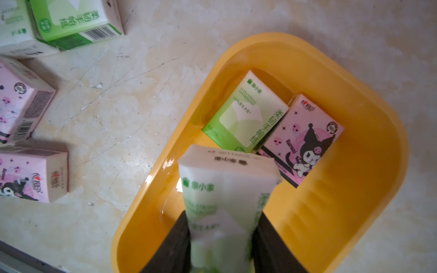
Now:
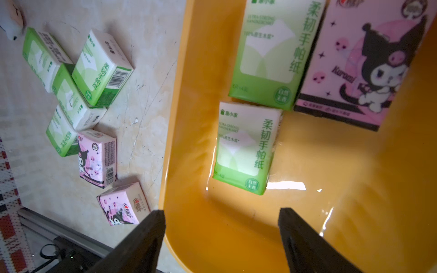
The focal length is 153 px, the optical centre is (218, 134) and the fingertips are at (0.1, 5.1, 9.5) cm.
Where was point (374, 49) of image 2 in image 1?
[310, 140]
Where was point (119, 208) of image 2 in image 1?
[23, 177]
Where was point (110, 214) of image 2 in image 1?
[2, 180]
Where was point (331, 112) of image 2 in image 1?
[277, 166]
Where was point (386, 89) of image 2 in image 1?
[308, 165]
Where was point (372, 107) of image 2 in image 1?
[298, 173]
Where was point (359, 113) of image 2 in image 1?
[291, 173]
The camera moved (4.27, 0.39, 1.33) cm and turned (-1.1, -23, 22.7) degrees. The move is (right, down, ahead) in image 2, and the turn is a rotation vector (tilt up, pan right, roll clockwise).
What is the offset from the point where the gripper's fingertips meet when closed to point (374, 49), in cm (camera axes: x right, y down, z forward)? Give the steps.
Same point in image 1: (310, 140)
Lens distortion: small
With the camera's turn undone = (310, 140) rotated by (1.1, 23, -22.7) degrees = (418, 71)
Parallax in x = 418 − 374 = 44 px
Pixels from centre = 418 − 218 = 200 px
Depth = (focal length × move right − pixels from centre × move ahead) ÷ parallax = (153 × 4.27 − 200 × 1.33) ÷ 44 = (653.31 − 266) ÷ 44 = 387.31 ÷ 44 = 8.8 cm
Right of the camera ≈ 9.0 cm
Down from the camera ≈ -4.6 cm
From the fingertips = (right, down, depth) − fingertips = (9.0, -4.6, 8.8) − (0.1, 5.1, 9.5) = (8.9, -9.7, -0.7) cm
Would the fingertips close on that exact spot? no
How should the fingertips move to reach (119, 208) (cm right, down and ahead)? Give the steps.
Same point in image 1: (23, 177)
Lens distortion: small
With the camera's turn undone = (23, 177) rotated by (1.1, 23, -22.7) degrees = (153, 204)
Parallax in x = 153 − 119 = 34 px
Pixels from centre = 153 − 218 = -65 px
Depth = (focal length × move right − pixels from centre × move ahead) ÷ parallax = (153 × 4.27 − (-65) × 1.33) ÷ 34 = (653.31 − (-86.45)) ÷ 34 = 739.76 ÷ 34 = 21.8 cm
Right of the camera ≈ -14.1 cm
Down from the camera ≈ 9.8 cm
From the fingertips = (right, down, depth) − fingertips = (-14.1, 9.8, 21.8) − (0.1, 5.1, 9.5) = (-14.2, 4.7, 12.3) cm
Would the fingertips close on that exact spot? no
